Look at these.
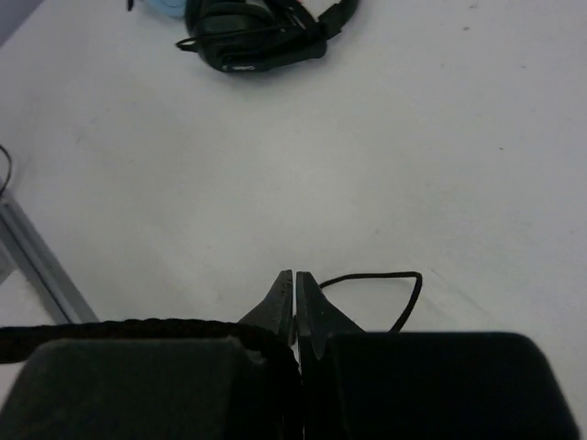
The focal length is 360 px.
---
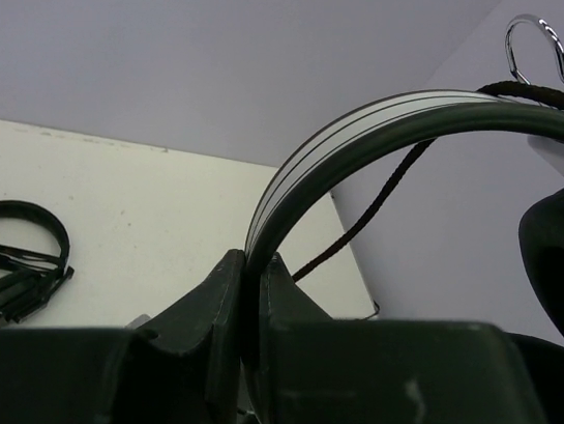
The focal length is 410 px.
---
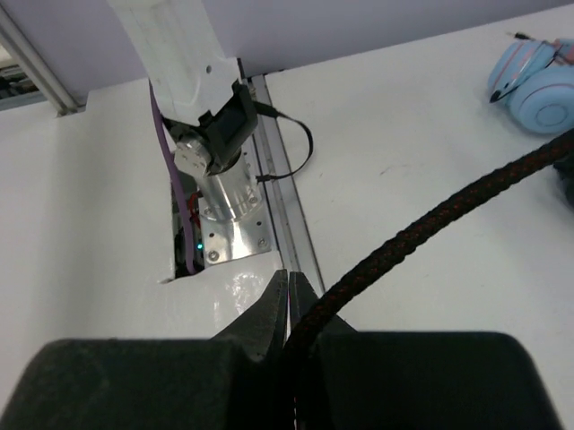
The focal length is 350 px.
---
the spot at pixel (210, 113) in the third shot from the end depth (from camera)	42.1 cm
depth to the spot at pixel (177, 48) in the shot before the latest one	69.3 cm
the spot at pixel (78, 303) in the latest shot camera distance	41.3 cm
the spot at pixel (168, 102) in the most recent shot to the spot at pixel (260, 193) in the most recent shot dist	18.7 cm
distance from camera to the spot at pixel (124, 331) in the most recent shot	38.9 cm
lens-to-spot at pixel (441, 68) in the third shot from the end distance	36.1 cm
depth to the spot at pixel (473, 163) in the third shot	46.0 cm
